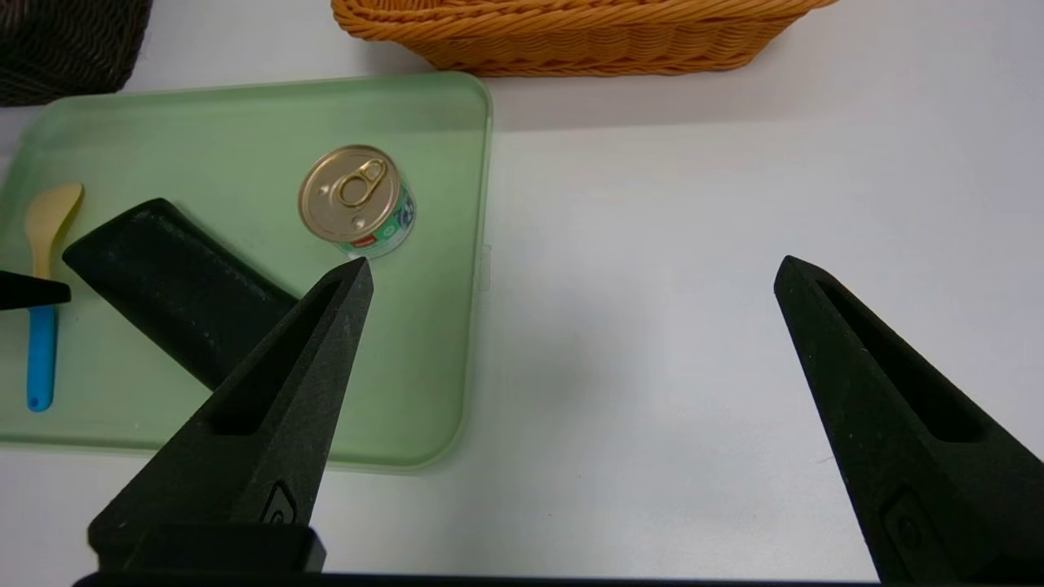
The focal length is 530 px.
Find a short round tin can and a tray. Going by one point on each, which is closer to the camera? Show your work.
Short round tin can: at (356, 206), depth ≈ 32.2 cm
Tray: at (215, 149), depth ≈ 39.6 cm
Comparison: 32.2 < 39.6
Answer: short round tin can
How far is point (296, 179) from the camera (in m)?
0.376
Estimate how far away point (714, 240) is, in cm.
31.8
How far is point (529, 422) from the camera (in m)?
0.300
